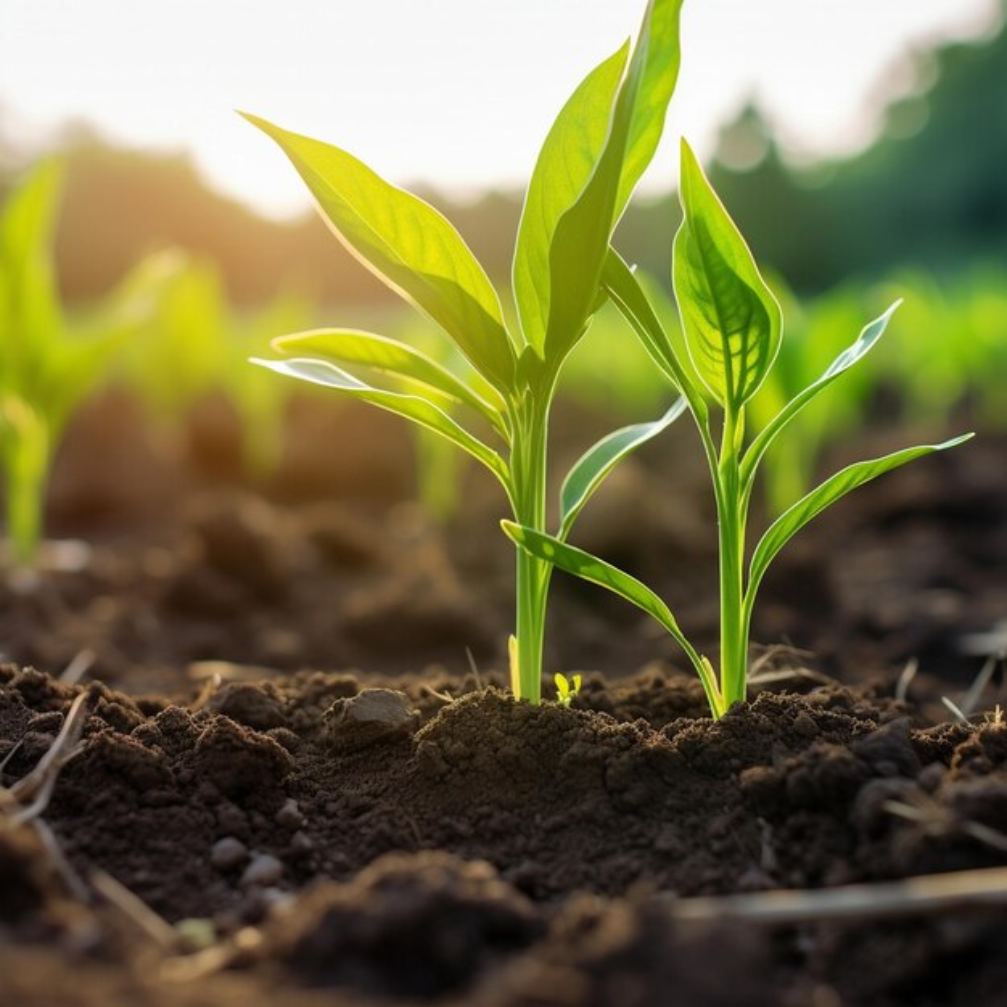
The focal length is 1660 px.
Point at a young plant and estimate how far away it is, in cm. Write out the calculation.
Location: (726, 390)
Opposite edges: (692, 153), (716, 713)
Size in the image = √((716 - 692)² + (713 - 153)²) = 561 px
True size ≈ 16.0 cm
Depth = focal length · true size / size in the image = 1660 · 16.0 / 561 = 47.3 cm
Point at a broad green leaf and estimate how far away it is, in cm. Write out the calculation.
Location: (562, 187)
Opposite edges: (526, 341), (623, 45)
Size in the image = √((623 - 526)² + (341 - 45)²) = 311 px
True size ≈ 8.6 cm
Depth = focal length · true size / size in the image = 1660 · 8.6 / 311 = 45.9 cm
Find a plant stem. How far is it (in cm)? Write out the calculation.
Location: (526, 562)
Opposite edges: (530, 700), (533, 398)
Size in the image = √((533 - 530)² + (700 - 398)²) = 302 px
True size ≈ 8.8 cm
Depth = focal length · true size / size in the image = 1660 · 8.8 / 302 = 48.4 cm
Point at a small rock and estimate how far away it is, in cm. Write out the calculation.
Location: (369, 718)
Opposite edges: (327, 729), (414, 710)
Size in the image = √((414 - 327)² + (729 - 710)²) = 89 px
True size ≈ 2.6 cm
Depth = focal length · true size / size in the image = 1660 · 2.6 / 89 = 48.5 cm
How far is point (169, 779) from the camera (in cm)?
45.0
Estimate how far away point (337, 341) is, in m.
0.470
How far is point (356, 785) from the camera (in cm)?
46.4
